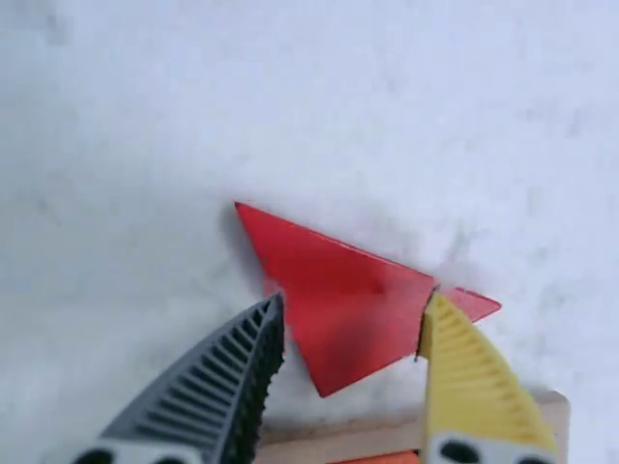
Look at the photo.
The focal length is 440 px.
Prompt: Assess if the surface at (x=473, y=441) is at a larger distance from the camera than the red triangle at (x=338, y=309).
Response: No.

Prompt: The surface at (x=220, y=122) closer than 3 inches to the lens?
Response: No.

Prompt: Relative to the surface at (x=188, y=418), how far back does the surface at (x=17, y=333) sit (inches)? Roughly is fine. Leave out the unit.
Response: 2

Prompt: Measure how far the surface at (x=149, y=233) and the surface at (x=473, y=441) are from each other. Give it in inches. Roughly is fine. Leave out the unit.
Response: 4

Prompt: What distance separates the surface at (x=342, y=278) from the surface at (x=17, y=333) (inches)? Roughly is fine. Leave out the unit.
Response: 4

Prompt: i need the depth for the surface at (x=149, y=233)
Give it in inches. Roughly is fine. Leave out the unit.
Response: 5

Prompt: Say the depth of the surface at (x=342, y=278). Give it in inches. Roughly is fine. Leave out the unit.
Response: 6

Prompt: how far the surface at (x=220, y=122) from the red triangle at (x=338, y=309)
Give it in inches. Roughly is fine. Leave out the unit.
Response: 3

